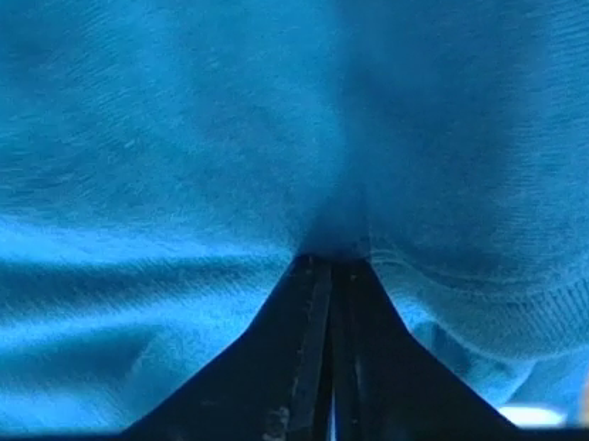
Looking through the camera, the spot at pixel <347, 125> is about 4.5 in away.
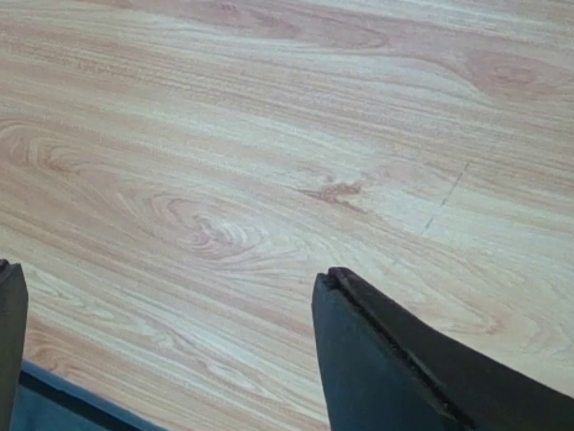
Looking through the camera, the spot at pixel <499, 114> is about 9.2 in away.
